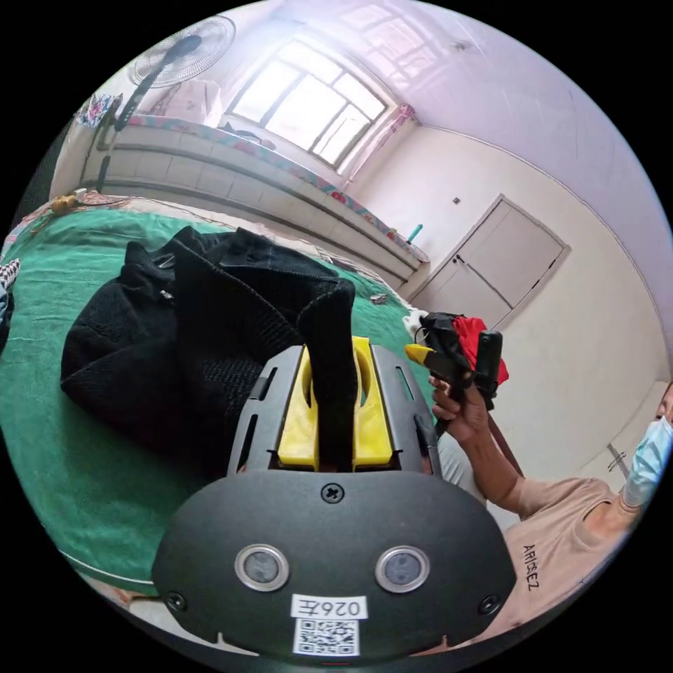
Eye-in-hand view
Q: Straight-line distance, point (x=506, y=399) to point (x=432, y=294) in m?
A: 1.52m
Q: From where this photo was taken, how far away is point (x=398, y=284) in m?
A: 2.55m
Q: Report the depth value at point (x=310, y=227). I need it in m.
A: 1.41m
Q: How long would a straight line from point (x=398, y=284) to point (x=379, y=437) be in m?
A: 2.74m
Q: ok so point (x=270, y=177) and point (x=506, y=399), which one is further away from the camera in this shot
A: Point (x=506, y=399)
